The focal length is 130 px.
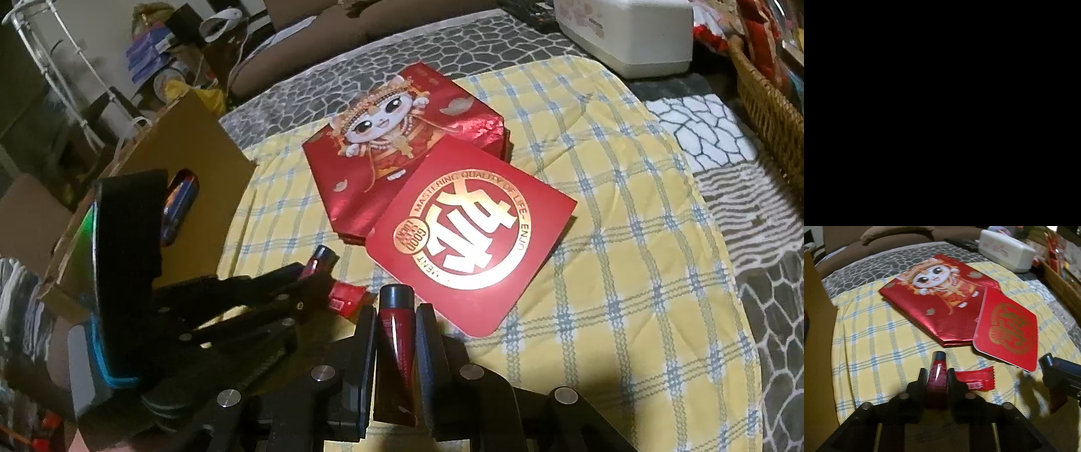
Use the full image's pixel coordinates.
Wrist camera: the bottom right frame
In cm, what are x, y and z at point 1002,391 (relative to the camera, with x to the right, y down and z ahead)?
(6.4, 5.5, 11.5)

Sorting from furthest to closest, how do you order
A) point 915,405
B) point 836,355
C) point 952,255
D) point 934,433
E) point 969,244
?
point 969,244 > point 952,255 > point 836,355 > point 934,433 > point 915,405

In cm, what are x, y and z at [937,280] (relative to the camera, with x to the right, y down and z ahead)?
(-0.7, -9.0, 18.0)

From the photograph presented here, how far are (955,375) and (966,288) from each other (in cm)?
12.9

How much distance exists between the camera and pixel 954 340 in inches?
5.29

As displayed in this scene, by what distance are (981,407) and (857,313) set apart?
0.21m

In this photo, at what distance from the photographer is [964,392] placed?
85mm

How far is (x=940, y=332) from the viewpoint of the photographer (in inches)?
5.40

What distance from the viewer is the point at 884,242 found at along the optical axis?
0.59 m

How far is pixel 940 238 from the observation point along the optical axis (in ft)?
2.40

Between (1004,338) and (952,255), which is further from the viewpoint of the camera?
(952,255)

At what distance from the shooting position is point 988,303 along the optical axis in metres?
0.15

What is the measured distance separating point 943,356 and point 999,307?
0.10 metres

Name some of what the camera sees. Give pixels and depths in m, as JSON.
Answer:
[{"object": "black cap", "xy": [939, 356], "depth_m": 0.123}, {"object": "red cartoon gift bag", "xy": [937, 296], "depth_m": 0.164}, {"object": "red candy packet", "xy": [973, 379], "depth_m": 0.117}, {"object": "white plastic case", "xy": [1004, 252], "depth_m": 0.257}, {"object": "yellow checked cloth", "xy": [873, 339], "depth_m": 0.143}]

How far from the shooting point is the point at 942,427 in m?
0.09

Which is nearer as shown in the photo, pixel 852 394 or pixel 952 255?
pixel 852 394

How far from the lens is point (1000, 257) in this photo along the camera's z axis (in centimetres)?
28.0

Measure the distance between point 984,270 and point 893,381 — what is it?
0.30 meters
